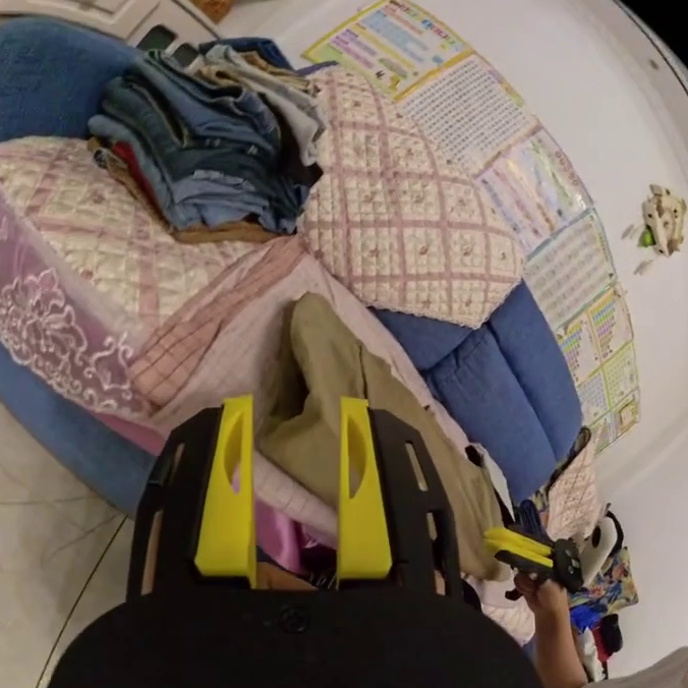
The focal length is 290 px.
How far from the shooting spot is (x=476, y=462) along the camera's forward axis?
1517 millimetres

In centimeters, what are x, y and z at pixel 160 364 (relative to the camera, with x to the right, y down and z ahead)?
(-28.4, 2.3, 38.5)

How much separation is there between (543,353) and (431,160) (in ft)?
4.64

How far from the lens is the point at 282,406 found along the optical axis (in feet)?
1.70

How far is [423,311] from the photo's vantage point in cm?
145.7

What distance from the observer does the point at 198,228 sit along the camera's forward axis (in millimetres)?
708

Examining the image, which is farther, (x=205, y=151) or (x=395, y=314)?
(x=395, y=314)

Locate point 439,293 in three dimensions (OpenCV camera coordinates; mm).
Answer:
(487, -266, 1445)

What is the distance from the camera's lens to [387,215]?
51.94 inches

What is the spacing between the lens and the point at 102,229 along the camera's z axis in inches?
16.88

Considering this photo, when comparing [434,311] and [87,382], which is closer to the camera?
[87,382]

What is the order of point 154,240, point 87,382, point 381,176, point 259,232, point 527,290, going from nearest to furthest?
1. point 87,382
2. point 154,240
3. point 259,232
4. point 381,176
5. point 527,290

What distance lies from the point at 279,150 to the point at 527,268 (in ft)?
7.09

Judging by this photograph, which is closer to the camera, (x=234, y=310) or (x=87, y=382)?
(x=87, y=382)

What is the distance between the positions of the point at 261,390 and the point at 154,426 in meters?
0.20

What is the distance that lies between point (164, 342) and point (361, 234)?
1100 millimetres

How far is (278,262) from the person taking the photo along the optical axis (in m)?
0.99

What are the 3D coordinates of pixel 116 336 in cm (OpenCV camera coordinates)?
(-35.6, -2.8, 36.3)

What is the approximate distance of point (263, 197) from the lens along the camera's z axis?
2.935 ft

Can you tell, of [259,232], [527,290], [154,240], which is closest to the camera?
[154,240]

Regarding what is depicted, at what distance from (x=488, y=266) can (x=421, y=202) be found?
496 millimetres

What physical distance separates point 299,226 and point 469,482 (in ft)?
4.53

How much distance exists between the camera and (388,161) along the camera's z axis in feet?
4.29
